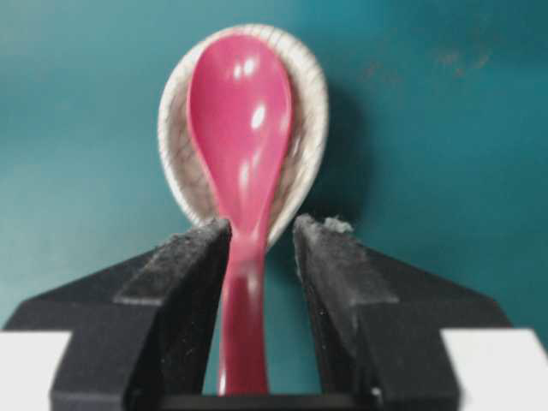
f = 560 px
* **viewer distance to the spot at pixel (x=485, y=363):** 0.078 meters
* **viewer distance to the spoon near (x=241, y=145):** 0.199 meters
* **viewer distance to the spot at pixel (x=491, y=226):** 0.198 meters
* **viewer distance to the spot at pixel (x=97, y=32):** 0.262 meters
